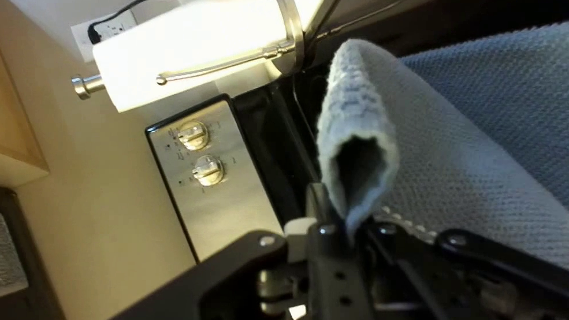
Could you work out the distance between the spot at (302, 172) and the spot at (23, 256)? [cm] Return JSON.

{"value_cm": 50.0}

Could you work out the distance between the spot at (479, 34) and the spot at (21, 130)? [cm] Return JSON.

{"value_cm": 71.6}

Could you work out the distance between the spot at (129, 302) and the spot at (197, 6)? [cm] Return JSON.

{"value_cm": 52.9}

